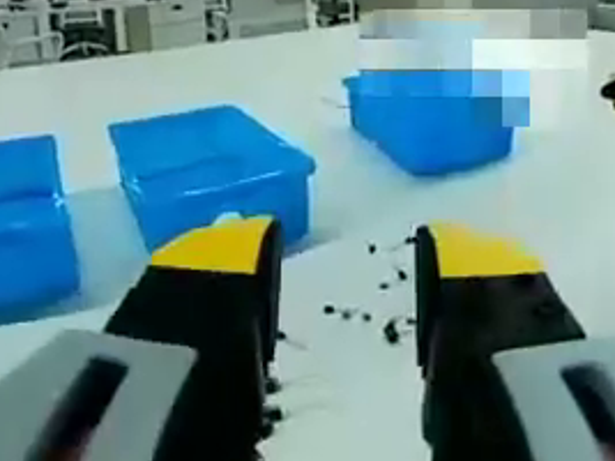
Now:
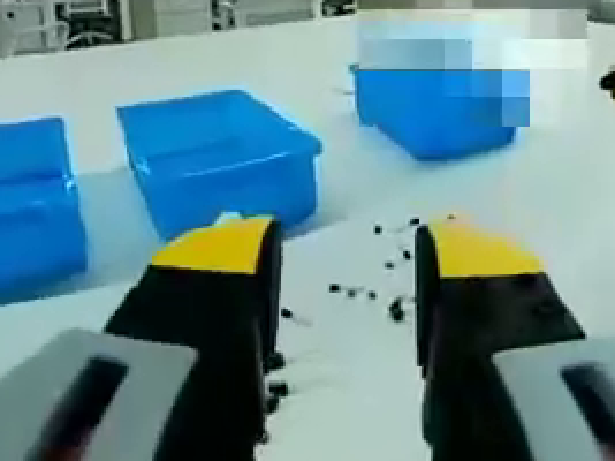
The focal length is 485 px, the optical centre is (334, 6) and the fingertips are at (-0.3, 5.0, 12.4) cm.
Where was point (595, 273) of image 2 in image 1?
[595, 280]
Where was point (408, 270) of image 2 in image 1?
[405, 285]
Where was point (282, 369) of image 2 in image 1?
[276, 393]
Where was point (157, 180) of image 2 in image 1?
[149, 200]
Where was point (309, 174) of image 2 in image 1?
[303, 193]
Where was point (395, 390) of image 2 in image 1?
[390, 410]
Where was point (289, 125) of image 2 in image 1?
[280, 142]
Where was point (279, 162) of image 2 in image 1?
[273, 181]
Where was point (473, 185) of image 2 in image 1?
[470, 198]
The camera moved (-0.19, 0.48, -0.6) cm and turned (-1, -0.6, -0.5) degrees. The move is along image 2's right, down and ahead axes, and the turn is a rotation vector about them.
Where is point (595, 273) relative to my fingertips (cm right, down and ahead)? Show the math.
In image 1: (595, 280)
Lens distortion: too large to triangulate
Depth by eye ≈ 21.8 cm
Right of the camera ≈ 15.0 cm
Down from the camera ≈ 15.3 cm
Offset = (right, down, depth) − fingertips = (15.0, 15.3, 21.8) − (-0.3, 5.0, 12.4) = (15.3, 10.3, 9.4) cm
If I closed now, would that point be between the fingertips? no
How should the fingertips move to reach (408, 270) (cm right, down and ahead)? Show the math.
In image 1: (405, 285)
Lens distortion: too large to triangulate
Depth by eye ≈ 24.9 cm
Right of the camera ≈ 4.3 cm
Down from the camera ≈ 15.3 cm
Offset = (right, down, depth) − fingertips = (4.3, 15.3, 24.9) − (-0.3, 5.0, 12.4) = (4.6, 10.3, 12.5) cm
If I closed now, would that point be between the fingertips? no
